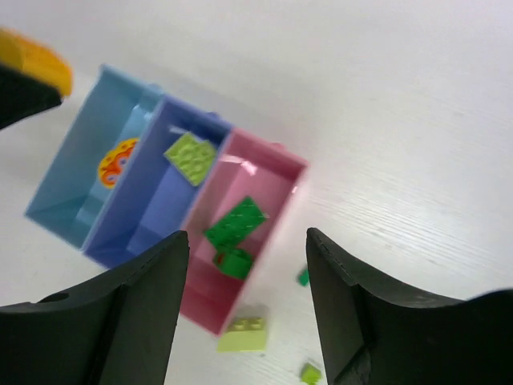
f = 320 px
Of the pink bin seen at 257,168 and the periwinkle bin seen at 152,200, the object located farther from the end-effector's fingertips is the periwinkle bin.
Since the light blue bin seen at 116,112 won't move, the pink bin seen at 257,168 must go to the left in the image to meet it.
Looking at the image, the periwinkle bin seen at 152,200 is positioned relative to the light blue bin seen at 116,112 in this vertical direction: down.
